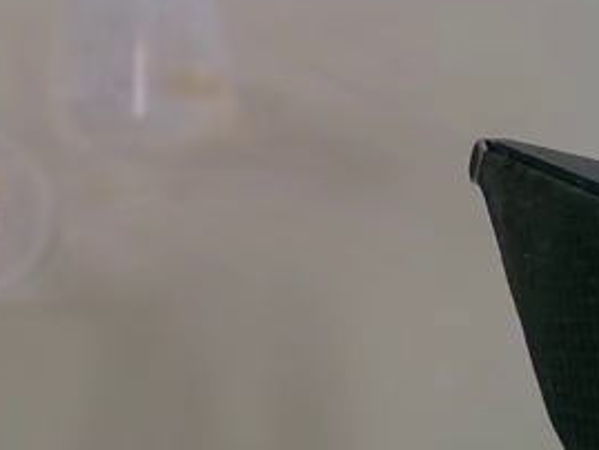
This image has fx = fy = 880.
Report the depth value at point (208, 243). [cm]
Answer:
Along the camera's viewing axis, point (208, 243) is 30.4 centimetres out.
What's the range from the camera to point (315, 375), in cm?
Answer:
Relative to the camera, point (315, 375) sits at a depth of 25.6 centimetres.
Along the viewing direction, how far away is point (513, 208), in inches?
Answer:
Relative to the camera, point (513, 208) sits at a depth of 4.0 inches.
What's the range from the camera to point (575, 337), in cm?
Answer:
Along the camera's viewing axis, point (575, 337) is 8.9 centimetres out.
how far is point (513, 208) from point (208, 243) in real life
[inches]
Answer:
Between point (208, 243) and point (513, 208), the distance is 8.3 inches.
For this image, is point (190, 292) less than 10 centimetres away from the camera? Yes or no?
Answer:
no
